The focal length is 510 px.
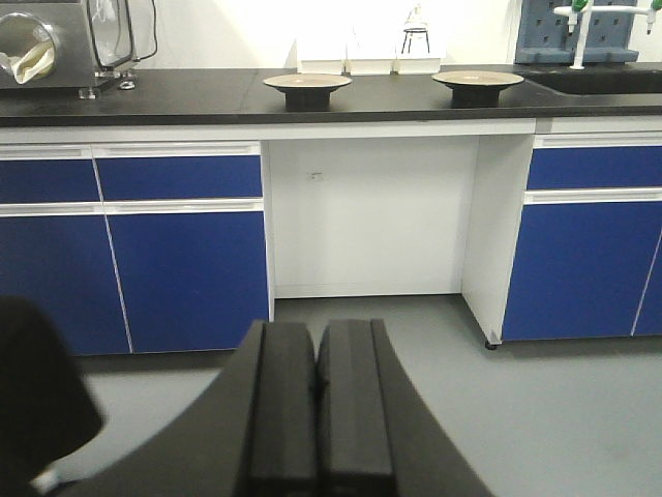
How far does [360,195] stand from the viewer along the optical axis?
1676 mm

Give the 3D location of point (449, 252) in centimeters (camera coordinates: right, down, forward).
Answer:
(45.6, 8.8, 178.0)

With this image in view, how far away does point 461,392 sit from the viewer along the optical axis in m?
1.419

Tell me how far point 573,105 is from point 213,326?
108.7 cm

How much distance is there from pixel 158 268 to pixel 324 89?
0.633 metres

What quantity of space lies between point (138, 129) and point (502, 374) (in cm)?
118.4

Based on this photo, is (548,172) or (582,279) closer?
(548,172)

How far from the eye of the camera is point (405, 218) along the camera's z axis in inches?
67.72

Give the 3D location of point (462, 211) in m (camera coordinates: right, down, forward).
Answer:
(0.485, -0.051, 1.717)

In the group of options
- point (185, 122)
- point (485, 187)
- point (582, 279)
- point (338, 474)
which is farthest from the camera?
point (485, 187)

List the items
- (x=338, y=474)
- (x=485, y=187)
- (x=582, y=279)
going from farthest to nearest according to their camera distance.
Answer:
(x=485, y=187) → (x=582, y=279) → (x=338, y=474)

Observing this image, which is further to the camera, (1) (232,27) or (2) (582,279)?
(1) (232,27)

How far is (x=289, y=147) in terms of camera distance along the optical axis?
1601 millimetres

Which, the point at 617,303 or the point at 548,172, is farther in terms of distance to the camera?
the point at 617,303

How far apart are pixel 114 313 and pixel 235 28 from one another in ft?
3.429

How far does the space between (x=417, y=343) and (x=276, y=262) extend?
0.539 m

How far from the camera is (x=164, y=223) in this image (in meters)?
1.303

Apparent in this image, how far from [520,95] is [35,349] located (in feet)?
4.033

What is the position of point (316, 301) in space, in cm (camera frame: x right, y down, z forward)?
(-0.7, 26.9, 183.7)

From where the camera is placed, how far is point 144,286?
54.23 inches

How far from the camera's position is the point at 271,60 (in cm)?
185.1

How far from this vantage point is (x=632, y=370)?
1.487 metres

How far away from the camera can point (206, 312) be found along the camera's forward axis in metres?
1.422
